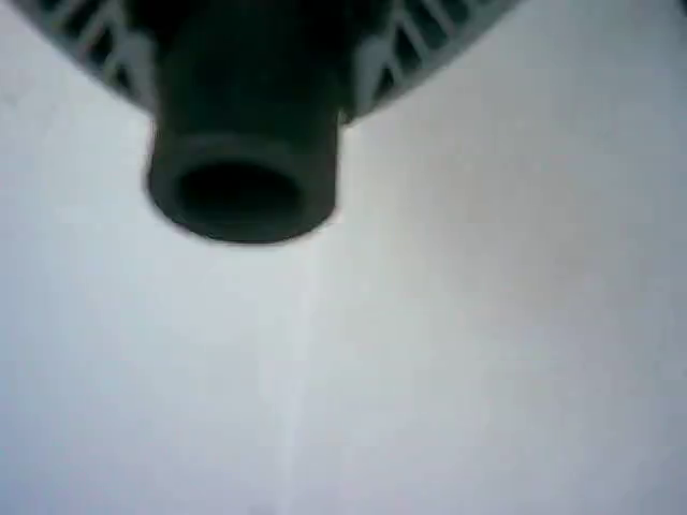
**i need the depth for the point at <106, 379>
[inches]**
~9.2 inches

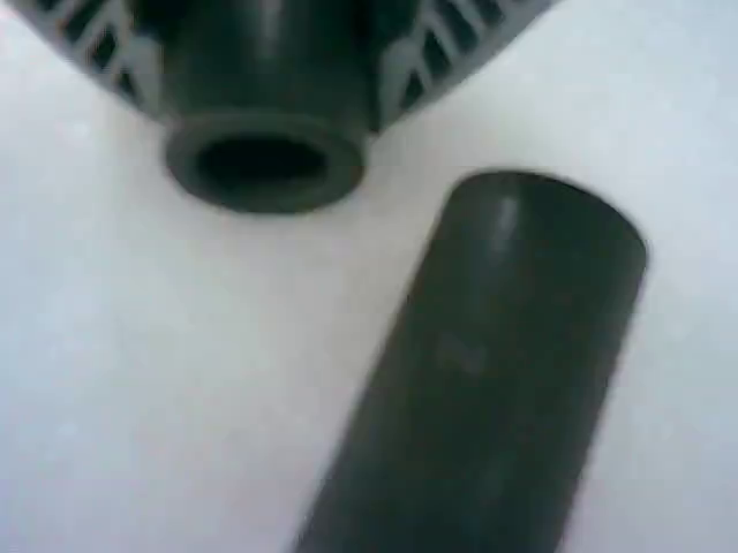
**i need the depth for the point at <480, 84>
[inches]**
~4.8 inches

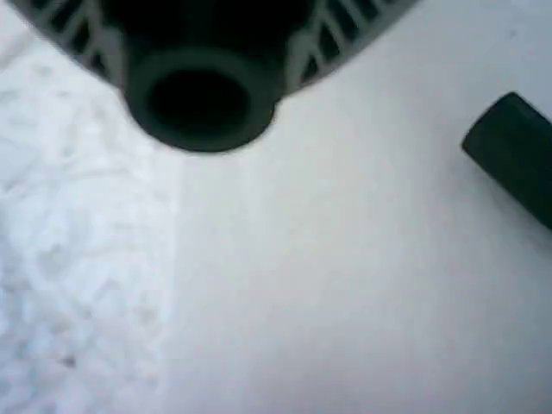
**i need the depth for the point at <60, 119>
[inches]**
~7.8 inches

